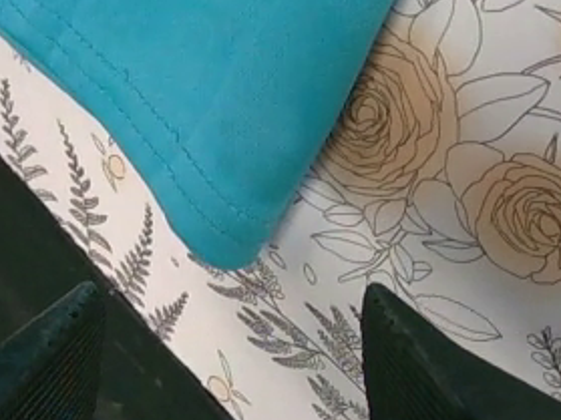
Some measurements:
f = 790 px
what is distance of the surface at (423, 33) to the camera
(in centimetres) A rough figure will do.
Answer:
16
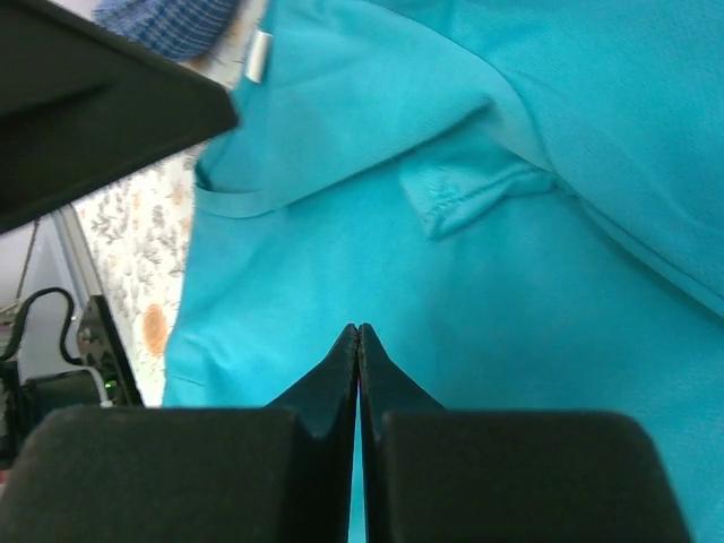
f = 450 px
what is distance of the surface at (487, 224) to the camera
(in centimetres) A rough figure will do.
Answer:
16
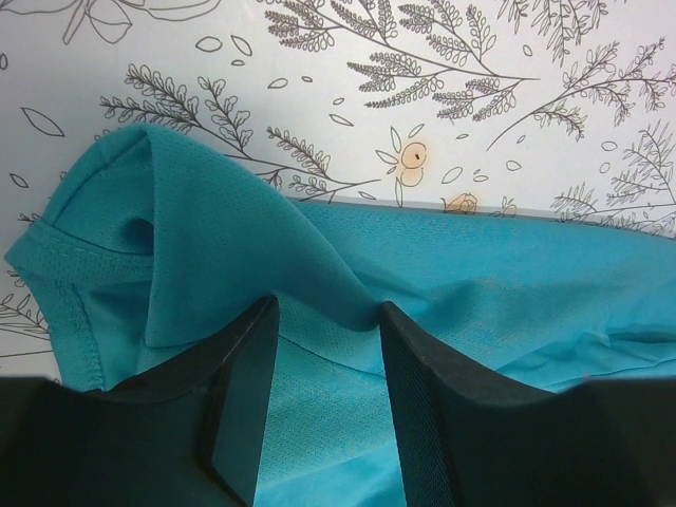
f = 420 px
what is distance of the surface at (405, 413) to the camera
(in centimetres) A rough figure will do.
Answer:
9
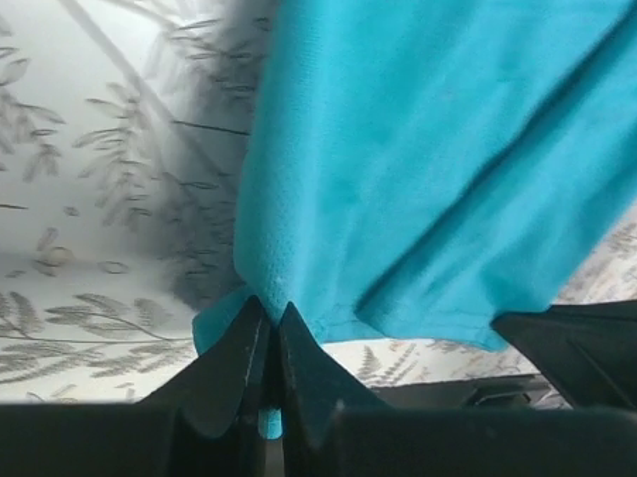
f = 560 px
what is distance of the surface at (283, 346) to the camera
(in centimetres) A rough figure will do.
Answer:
11
